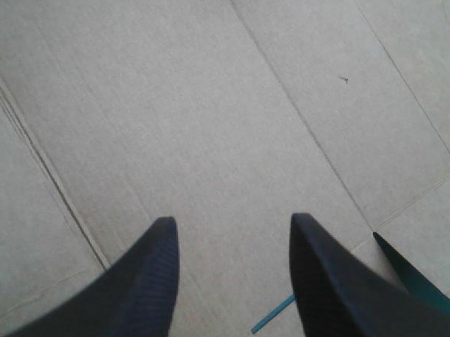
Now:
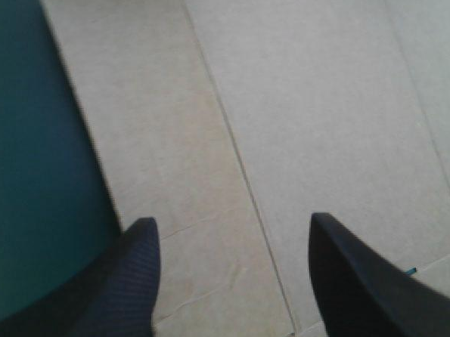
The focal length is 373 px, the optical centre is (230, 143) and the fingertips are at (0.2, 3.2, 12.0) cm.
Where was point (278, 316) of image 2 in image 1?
out of view
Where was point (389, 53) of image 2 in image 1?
[243, 51]
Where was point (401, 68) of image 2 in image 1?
[259, 64]
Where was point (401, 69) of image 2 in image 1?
[260, 65]
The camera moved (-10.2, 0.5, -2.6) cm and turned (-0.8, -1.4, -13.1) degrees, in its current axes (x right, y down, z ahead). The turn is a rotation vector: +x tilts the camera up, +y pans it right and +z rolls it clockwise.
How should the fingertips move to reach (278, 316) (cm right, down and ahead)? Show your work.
In image 1: out of view, so can't triangulate
Depth by eye ≈ 25.9 cm
Right of the camera = (x - centre x) · depth / focal length = (278 - 230) · 25.9 / 373 = 3.3 cm
Down from the camera = (y - centre y) · depth / focal length = (316 - 143) · 25.9 / 373 = 12.0 cm
Offset = (right, down, depth) - fingertips = (3.3, 12.0, 25.9) - (0.2, 3.2, 12.0) = (3.1, 8.8, 13.9) cm
Between the fingers? no
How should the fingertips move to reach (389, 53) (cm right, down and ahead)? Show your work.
In image 1: (243, 51)
Lens distortion: small
Without the rotation = (243, 51) rotated by (0.8, 1.4, 13.1) degrees = (273, 52)
Parallax in x = 273 - 389 = -116 px
Pixels from centre = 273 - 230 = 43 px
Depth = (focal length · move right - pixels from centre · move ahead) / parallax = (373 · (-10.2) - 43 · (-2.6)) / (-116) = (-3804.6 - (-111.8)) / (-116) = -3692.8 / (-116) = 31.8 cm
Right of the camera ≈ 13.4 cm
Down from the camera ≈ -7.6 cm
Offset = (right, down, depth) - fingertips = (13.4, -7.6, 31.8) - (0.2, 3.2, 12.0) = (13.2, -10.8, 19.8) cm
Between the fingers? no
